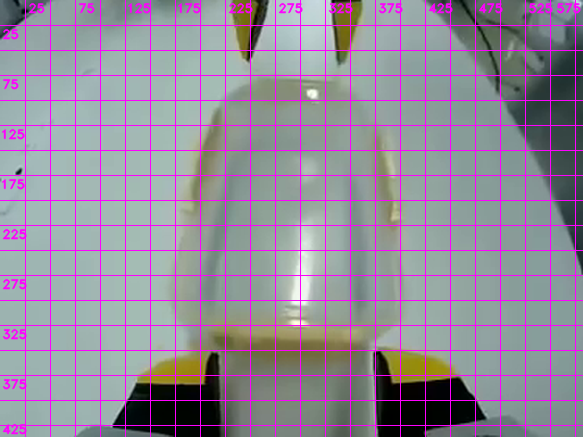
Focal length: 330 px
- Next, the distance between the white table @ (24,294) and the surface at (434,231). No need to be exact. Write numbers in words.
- Fourteen inches
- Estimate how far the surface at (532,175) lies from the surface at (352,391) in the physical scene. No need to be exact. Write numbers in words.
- Twelve inches
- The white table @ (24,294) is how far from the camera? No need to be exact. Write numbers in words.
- Eight inches
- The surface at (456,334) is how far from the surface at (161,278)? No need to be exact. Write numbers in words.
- Eight inches
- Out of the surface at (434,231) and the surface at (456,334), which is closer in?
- The surface at (456,334)
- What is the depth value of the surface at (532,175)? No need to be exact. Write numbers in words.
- Eleven inches
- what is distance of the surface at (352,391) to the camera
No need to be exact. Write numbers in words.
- Seven inches
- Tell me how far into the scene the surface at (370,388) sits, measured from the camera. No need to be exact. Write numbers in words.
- Seven inches
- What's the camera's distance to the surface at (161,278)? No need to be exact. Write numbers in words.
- Nine inches
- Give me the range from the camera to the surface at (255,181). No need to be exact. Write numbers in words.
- Eleven inches
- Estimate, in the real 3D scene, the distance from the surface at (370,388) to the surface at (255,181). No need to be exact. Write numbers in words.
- Seven inches
